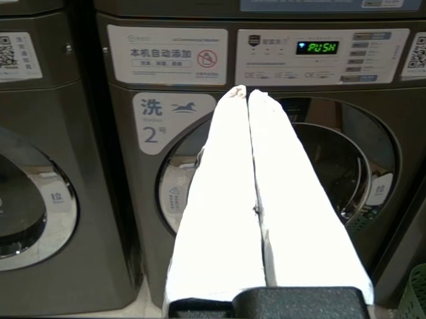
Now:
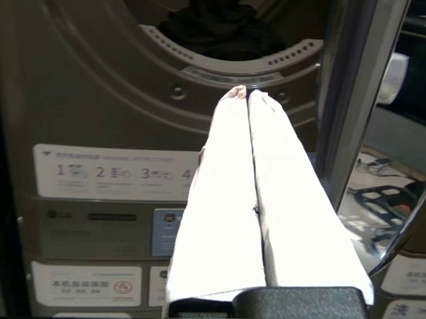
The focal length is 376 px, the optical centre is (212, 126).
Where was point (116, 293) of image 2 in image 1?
[200, 66]
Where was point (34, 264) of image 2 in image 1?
[109, 27]
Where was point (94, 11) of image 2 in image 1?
out of view
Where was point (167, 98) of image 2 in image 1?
out of view
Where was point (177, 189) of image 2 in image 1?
out of view
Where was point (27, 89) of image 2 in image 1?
out of view
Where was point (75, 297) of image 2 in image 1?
[156, 71]
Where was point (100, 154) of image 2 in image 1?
out of view
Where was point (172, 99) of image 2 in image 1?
out of view
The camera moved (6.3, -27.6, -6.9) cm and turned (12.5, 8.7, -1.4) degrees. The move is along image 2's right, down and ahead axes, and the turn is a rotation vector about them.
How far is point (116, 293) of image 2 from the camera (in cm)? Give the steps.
Same point in image 1: (200, 66)
Lens distortion: small
With the camera's turn undone = (200, 66) rotated by (-12.5, -8.7, 1.4) degrees = (143, 147)
Parallax in y = 147 - 293 = -146 px
Pixels from centre = 147 - 126 = 21 px
Depth = (focal length × move down - pixels from centre × move ahead) / parallax = (376 × (-27.6) - 21 × (-6.9)) / (-146) = (-10377.6 - (-144.9)) / (-146) = -10232.7 / (-146) = 70.1 cm
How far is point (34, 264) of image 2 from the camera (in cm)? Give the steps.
Same point in image 1: (109, 27)
Lens distortion: small
With the camera's turn undone = (109, 27) rotated by (-12.5, -8.7, 1.4) degrees = (51, 105)
Parallax in y = 105 - 264 = -159 px
Pixels from centre = 105 - 126 = -21 px
Depth = (focal length × move down - pixels from centre × move ahead) / parallax = (376 × (-27.6) - (-21) × (-6.9)) / (-159) = (-10377.6 - 144.9) / (-159) = -10522.5 / (-159) = 66.2 cm
